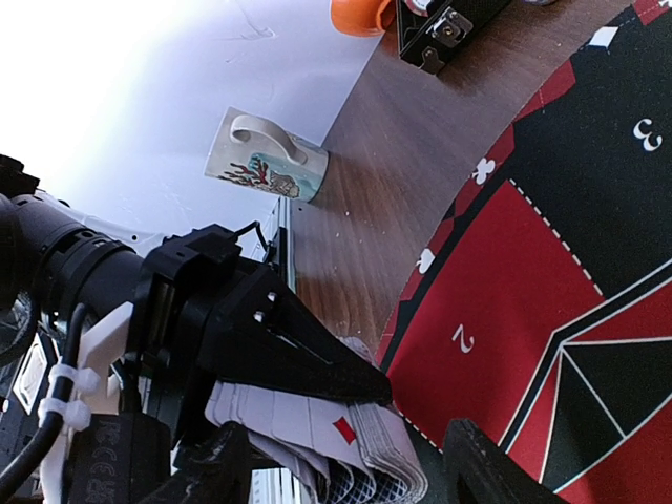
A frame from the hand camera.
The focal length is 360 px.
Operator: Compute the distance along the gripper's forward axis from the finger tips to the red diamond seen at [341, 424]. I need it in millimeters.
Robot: 18 millimeters.
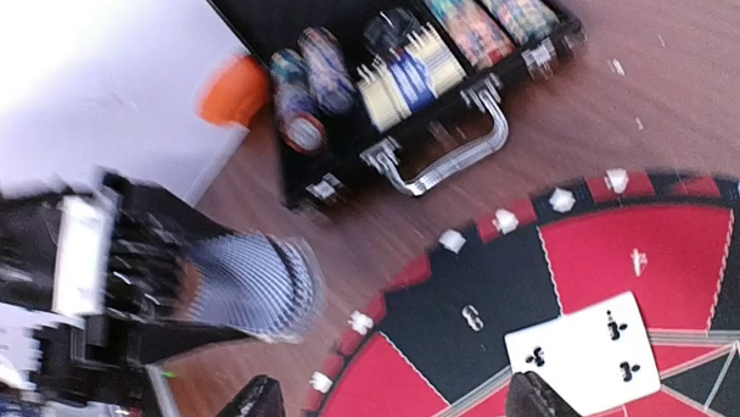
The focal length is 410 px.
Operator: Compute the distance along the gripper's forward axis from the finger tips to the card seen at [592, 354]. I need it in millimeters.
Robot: 89 millimeters.
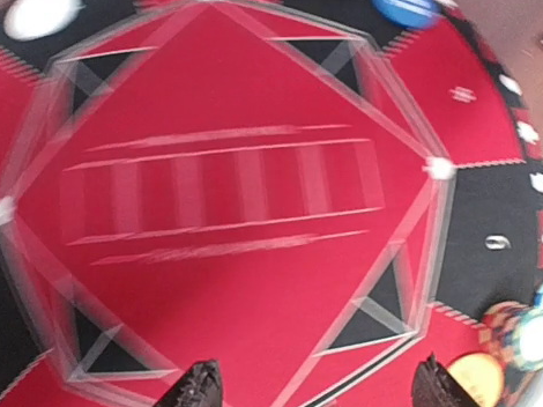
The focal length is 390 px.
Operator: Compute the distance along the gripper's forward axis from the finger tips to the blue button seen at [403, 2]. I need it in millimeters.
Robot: 249 millimeters.
